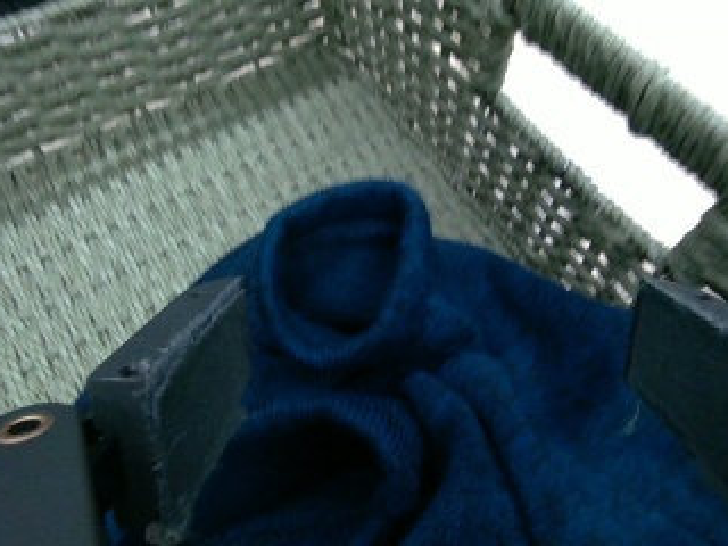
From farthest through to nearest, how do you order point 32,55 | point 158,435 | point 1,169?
point 1,169 → point 32,55 → point 158,435

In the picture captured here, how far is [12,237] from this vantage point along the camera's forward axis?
247mm

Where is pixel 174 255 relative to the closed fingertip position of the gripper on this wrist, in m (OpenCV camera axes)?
(-0.105, -0.016, 0.124)

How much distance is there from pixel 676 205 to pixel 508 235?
0.293ft

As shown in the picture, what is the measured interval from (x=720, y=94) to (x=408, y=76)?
0.601 ft

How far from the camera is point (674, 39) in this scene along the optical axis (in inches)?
11.43

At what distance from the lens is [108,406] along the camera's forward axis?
65 mm

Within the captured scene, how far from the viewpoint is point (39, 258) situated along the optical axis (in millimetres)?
240

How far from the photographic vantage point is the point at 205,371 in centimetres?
7.9

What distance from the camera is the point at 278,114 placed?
0.272 meters

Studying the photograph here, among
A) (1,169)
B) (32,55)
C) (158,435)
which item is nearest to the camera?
(158,435)

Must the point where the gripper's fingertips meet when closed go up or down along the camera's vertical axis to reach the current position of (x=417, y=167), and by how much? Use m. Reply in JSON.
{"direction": "up", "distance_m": 0.061}

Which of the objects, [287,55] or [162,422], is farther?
[287,55]

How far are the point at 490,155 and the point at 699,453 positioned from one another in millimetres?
160

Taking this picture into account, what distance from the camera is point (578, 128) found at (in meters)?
0.261

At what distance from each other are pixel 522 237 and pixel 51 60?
231mm

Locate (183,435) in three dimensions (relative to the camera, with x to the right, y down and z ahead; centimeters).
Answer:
(-2.6, 2.4, 7.3)

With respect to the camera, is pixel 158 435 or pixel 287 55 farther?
pixel 287 55

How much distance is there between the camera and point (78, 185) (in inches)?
10.17

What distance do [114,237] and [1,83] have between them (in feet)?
0.274

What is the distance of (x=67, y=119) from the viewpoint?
261 mm

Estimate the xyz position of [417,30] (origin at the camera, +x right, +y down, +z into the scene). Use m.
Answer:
(0.024, -0.108, 0.219)

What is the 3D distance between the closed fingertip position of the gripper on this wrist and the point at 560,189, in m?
0.102

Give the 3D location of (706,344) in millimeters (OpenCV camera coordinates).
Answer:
(53, 11, 73)

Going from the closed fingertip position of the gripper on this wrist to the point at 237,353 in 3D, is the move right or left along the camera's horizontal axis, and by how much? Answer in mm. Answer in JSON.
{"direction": "left", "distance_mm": 40}

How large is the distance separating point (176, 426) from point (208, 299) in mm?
22

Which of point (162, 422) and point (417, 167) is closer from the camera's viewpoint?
point (162, 422)
